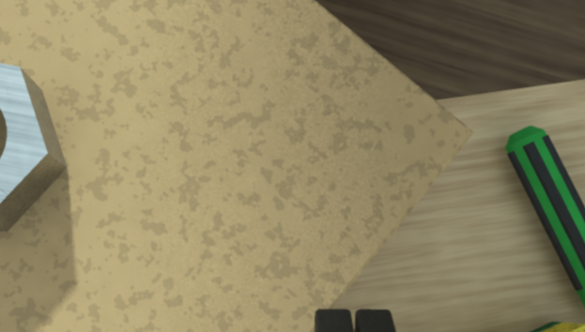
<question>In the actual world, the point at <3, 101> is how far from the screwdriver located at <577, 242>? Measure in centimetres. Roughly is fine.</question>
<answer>16 centimeters</answer>
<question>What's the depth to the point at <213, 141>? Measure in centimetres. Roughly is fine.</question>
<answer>16 centimeters</answer>
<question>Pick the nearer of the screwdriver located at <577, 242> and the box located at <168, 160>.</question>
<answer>The box</answer>
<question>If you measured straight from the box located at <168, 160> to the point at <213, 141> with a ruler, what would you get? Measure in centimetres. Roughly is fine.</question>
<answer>1 centimeter</answer>
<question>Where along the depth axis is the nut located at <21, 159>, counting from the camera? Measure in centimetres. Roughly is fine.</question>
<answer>14 centimeters</answer>
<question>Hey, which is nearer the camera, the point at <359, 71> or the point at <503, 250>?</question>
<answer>The point at <359, 71></answer>
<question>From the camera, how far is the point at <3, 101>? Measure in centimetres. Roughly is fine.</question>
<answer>15 centimeters</answer>
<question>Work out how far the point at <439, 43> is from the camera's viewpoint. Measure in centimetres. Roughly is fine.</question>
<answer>24 centimeters</answer>
